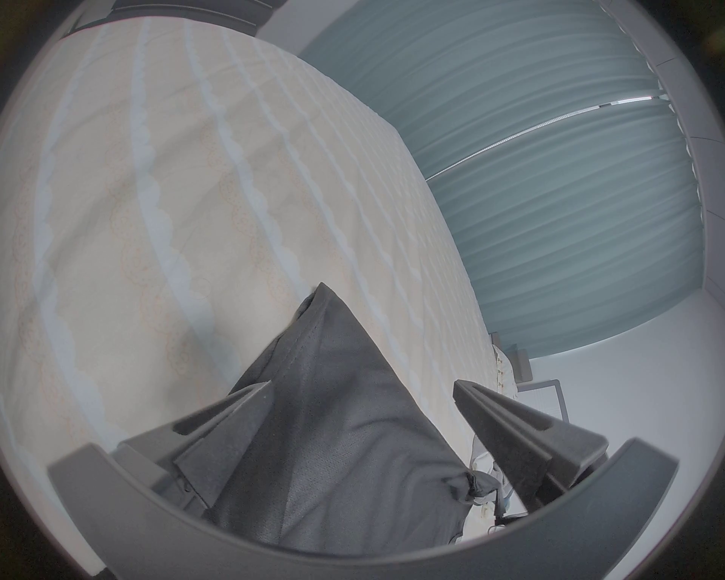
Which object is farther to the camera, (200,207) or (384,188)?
(384,188)

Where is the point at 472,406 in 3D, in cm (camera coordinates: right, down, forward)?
(4.7, 5.0, 6.9)

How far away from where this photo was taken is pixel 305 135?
215 millimetres

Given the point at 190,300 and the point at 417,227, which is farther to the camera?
the point at 417,227

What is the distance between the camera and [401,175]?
1.738ft

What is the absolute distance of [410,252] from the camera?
362 millimetres

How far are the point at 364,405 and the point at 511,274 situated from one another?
1.484m

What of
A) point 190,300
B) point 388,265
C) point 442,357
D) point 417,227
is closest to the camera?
point 190,300

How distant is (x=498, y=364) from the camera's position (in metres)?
1.057

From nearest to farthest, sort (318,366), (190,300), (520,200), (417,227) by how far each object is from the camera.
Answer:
(190,300)
(318,366)
(417,227)
(520,200)

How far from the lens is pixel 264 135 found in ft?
0.521

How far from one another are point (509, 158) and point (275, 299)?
1463 millimetres

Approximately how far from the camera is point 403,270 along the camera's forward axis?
1.018ft

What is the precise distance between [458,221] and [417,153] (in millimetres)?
536

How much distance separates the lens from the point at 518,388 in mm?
1161

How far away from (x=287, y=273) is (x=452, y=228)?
135.5 cm

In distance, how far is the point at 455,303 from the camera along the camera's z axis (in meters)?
0.543

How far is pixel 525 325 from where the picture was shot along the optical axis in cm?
129.0

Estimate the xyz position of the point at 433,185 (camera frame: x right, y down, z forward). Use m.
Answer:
(0.476, -0.702, 1.172)

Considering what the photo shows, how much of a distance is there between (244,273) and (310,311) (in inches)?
2.17

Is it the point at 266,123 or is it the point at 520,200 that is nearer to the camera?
the point at 266,123

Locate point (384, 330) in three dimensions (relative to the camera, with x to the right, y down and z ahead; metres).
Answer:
(0.026, 0.047, 0.222)

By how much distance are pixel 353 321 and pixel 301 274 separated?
0.060m
